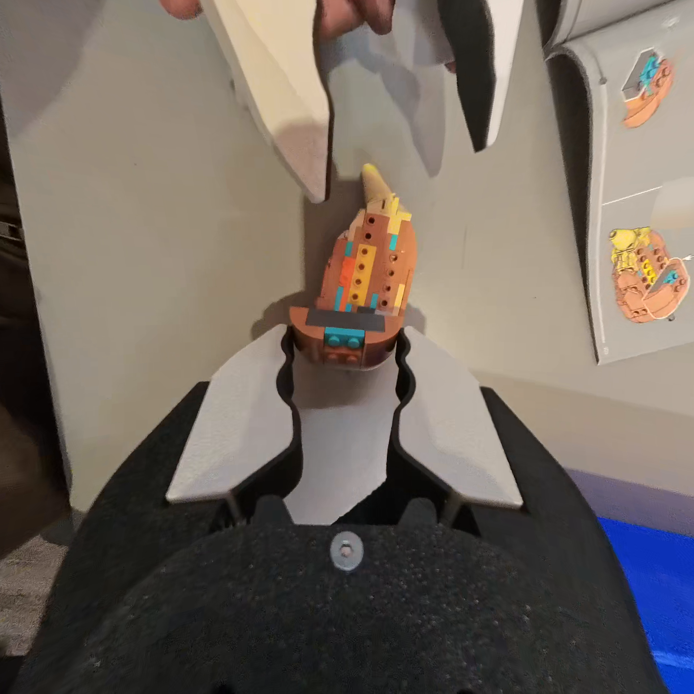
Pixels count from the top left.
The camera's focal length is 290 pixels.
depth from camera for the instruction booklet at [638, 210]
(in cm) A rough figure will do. Estimated at 16 centimetres.
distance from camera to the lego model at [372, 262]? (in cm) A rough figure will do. Somewhere near 16 centimetres.
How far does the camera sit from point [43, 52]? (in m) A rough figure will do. Its depth is about 0.18 metres.
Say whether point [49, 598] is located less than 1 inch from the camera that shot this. Nope
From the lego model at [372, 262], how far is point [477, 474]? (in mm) Straight line: 117 millimetres.
